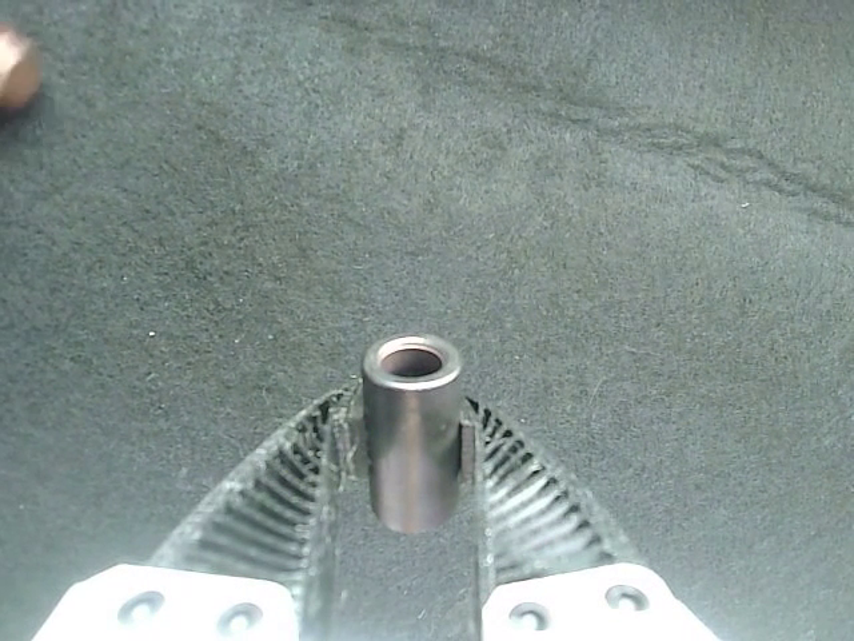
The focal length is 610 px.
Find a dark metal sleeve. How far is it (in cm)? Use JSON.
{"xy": [412, 434], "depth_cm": 11.2}
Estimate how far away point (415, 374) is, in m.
0.123
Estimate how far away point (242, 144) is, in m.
0.175
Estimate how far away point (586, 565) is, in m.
0.085
